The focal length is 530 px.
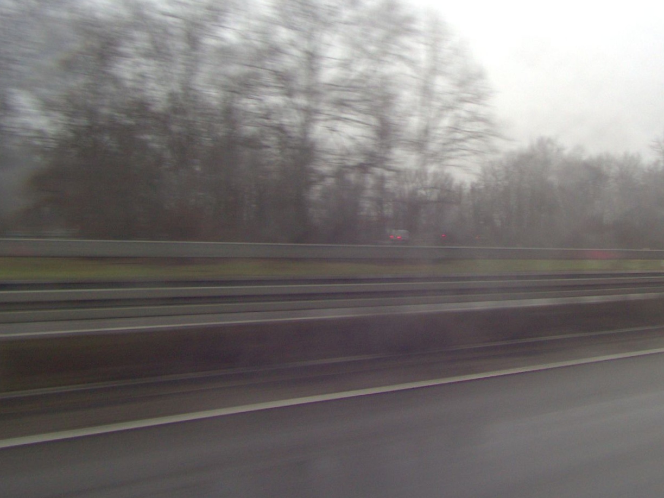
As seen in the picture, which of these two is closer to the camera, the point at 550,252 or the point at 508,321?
the point at 508,321

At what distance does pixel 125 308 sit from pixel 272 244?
183cm

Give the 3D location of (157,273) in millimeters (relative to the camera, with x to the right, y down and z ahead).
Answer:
(-1990, 269, 6566)

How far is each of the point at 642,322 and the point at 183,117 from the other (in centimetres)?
3112

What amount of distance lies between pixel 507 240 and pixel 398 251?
2.15 meters

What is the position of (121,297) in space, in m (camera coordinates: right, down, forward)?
(-2.28, 0.52, 6.29)

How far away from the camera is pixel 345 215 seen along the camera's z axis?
45422 mm

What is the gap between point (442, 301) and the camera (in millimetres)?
8129

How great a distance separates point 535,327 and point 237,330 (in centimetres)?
425

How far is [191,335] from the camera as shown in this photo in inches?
268

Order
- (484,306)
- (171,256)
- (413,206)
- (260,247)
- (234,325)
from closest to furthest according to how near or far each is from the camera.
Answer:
1. (171,256)
2. (260,247)
3. (234,325)
4. (484,306)
5. (413,206)

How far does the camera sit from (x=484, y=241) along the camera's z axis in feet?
28.0

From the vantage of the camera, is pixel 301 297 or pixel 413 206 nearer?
pixel 301 297

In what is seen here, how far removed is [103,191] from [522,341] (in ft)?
93.1

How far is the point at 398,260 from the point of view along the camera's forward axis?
312 inches

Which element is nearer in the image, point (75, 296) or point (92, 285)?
point (75, 296)

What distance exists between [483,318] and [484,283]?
1.74 ft

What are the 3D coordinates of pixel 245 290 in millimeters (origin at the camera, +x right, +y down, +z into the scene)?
(-1038, 484, 6759)

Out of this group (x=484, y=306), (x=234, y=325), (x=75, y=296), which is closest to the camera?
(x=75, y=296)

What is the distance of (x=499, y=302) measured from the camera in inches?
358

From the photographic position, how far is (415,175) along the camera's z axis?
35914 millimetres

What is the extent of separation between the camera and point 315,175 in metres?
33.7

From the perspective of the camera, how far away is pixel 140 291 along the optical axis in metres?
6.33
